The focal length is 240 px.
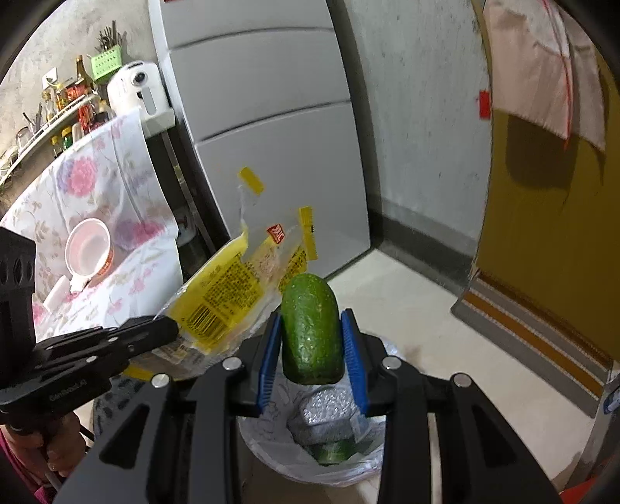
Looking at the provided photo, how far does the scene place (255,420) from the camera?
1.048 feet

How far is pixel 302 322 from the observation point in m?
0.11

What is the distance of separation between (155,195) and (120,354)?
1.664ft

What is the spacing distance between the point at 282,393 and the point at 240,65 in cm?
74.7

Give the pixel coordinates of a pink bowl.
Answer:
[87,248]

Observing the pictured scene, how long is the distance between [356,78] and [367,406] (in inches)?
35.87

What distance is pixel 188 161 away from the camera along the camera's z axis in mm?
606

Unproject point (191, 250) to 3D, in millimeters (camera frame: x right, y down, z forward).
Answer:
(-405, -37, 753)

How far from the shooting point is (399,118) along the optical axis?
621 mm

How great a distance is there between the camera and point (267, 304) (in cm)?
20.8

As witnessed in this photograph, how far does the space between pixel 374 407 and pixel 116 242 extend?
663 millimetres

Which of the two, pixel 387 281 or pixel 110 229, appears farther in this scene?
pixel 387 281

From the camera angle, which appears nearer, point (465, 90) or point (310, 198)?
point (465, 90)

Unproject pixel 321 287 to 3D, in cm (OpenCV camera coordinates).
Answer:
(0.6, 1.4, 12.9)

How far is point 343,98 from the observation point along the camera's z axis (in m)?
0.61

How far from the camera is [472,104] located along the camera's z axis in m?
0.40

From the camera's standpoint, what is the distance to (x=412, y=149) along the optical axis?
0.65 metres

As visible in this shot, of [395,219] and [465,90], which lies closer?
[465,90]
